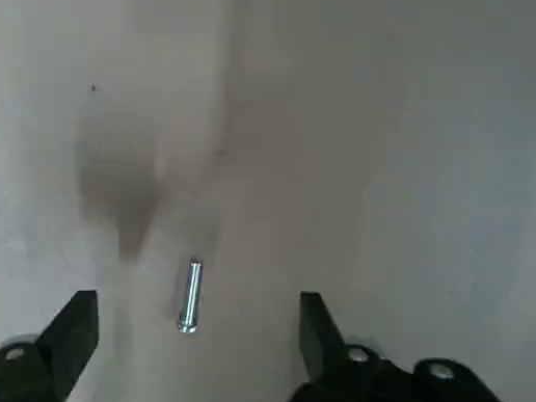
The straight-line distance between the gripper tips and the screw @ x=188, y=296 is 0.030 metres.
